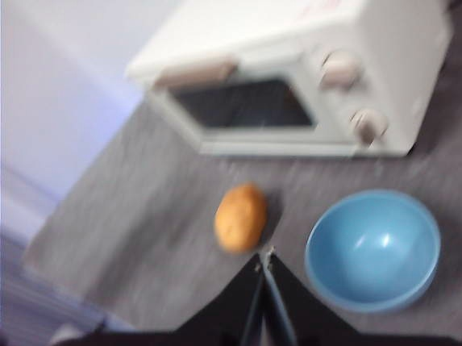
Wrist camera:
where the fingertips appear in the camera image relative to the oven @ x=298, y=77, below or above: Below.
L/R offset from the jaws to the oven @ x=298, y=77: Right 3.6cm.
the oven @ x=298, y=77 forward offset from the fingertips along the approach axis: 27.9cm.
